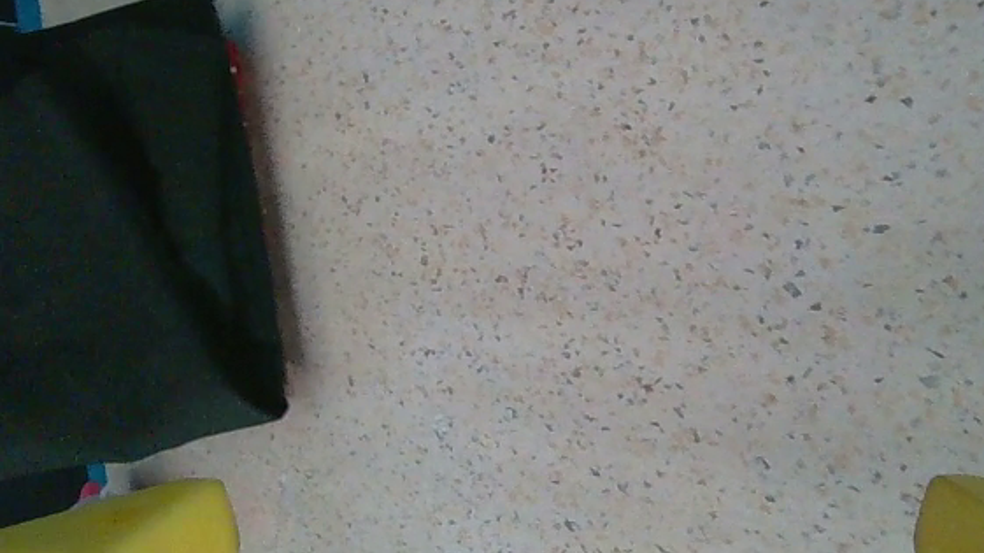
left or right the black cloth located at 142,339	Left
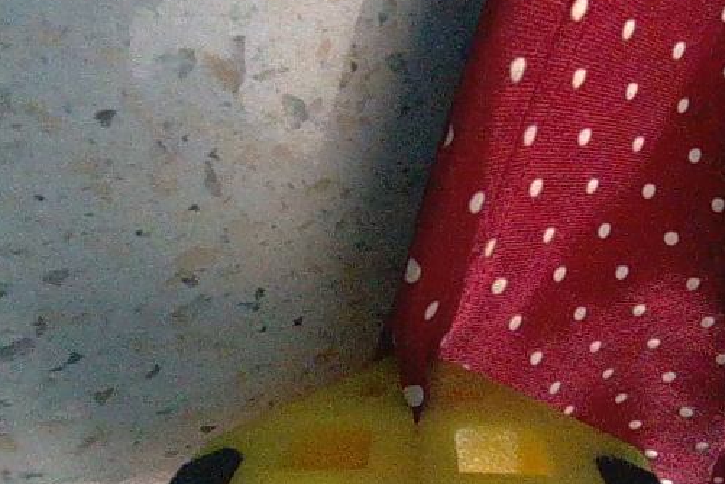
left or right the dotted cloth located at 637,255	Right
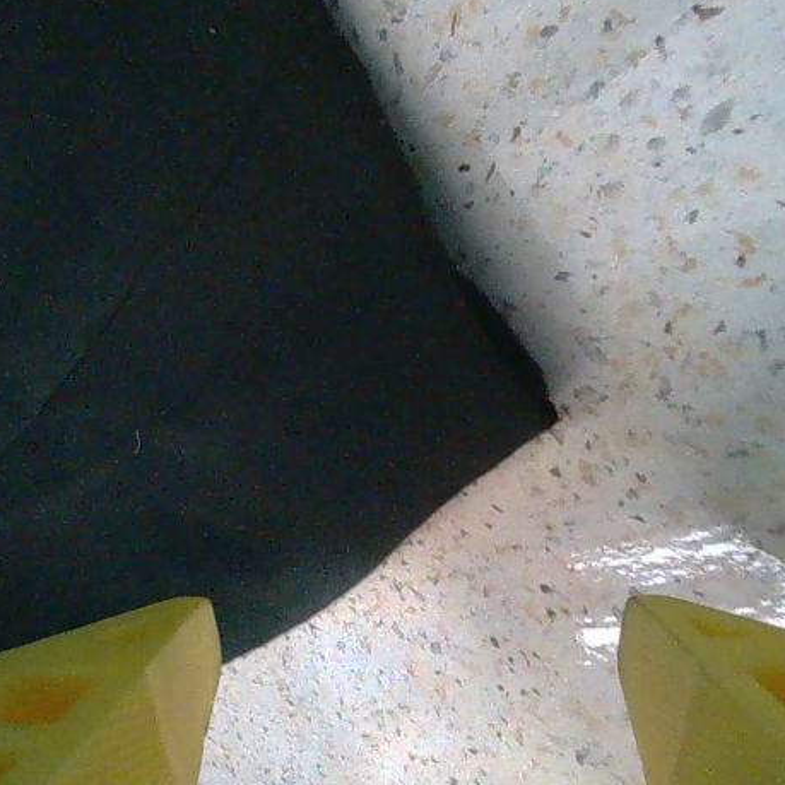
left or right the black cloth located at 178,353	Left
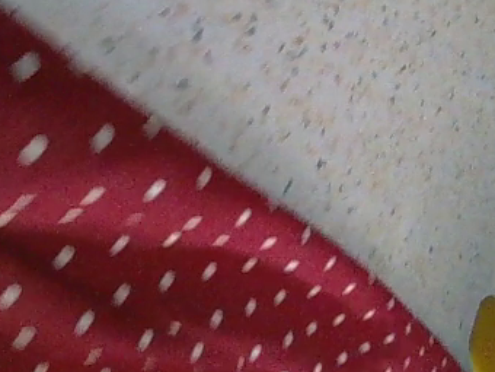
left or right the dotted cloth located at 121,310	Left
